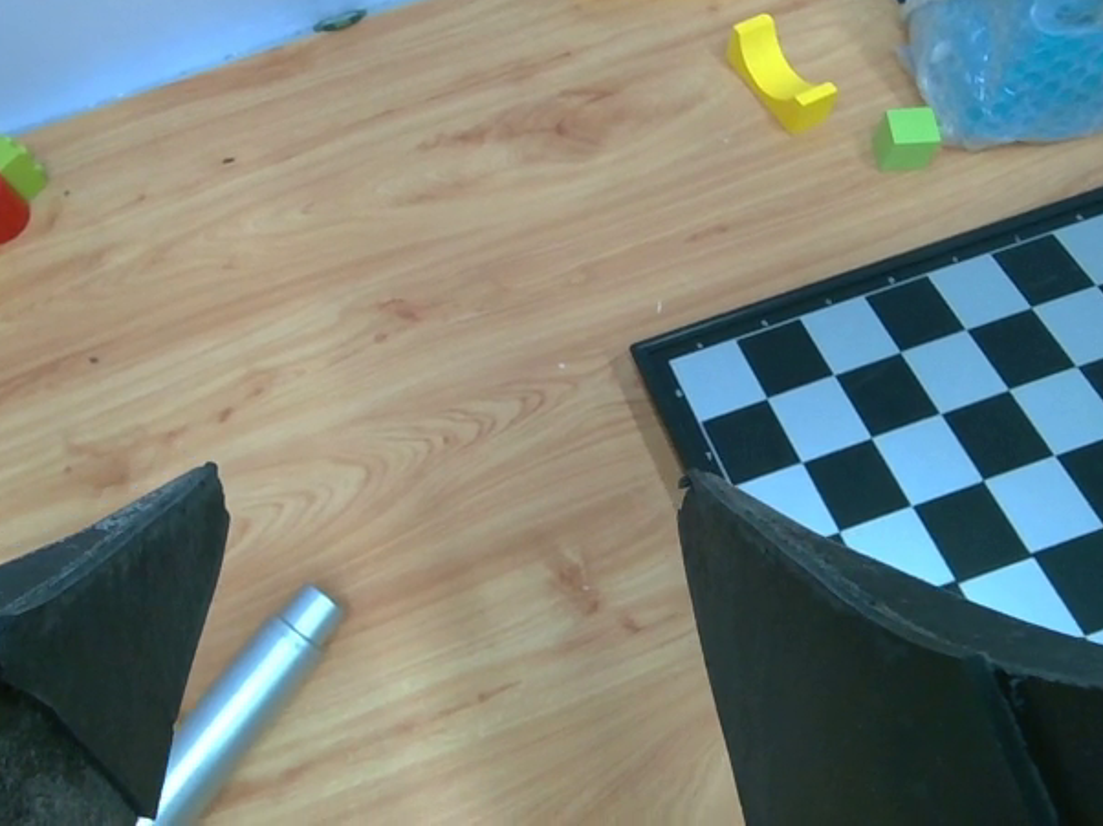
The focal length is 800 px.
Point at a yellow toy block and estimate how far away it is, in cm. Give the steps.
Location: (797, 101)
Edges: (735, 26), (822, 120)
Apparent span = √((822 − 735)² + (120 − 26)²) = 128 px
Physical span ≈ 8.0 cm
Depth = focal length × physical span ÷ apparent span = 800 × 8.0 ÷ 128 = 50.0 cm
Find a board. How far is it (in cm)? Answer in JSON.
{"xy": [961, 403], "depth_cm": 37.5}
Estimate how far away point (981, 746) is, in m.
0.065
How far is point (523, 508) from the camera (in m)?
0.399
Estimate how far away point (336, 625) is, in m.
0.373
